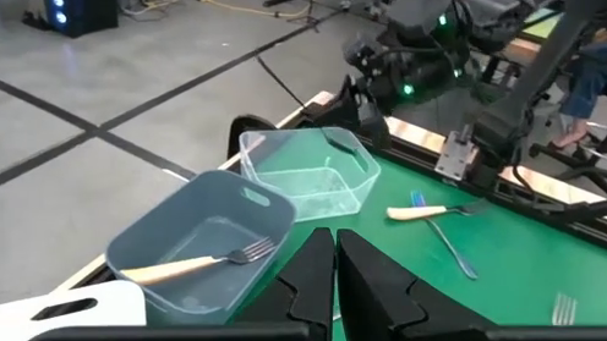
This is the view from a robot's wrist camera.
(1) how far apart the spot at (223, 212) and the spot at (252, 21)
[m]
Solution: 3.71 m
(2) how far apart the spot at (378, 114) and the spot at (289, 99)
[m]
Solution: 2.30 m
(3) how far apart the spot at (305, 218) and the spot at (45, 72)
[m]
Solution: 2.61 m
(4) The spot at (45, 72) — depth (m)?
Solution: Approximately 2.51 m.
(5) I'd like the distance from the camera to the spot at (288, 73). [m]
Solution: I'd say 3.08 m.
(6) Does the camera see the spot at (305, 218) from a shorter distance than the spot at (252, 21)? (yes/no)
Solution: Yes.
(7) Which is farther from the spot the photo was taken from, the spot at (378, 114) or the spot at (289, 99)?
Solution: Looks like the spot at (289, 99).
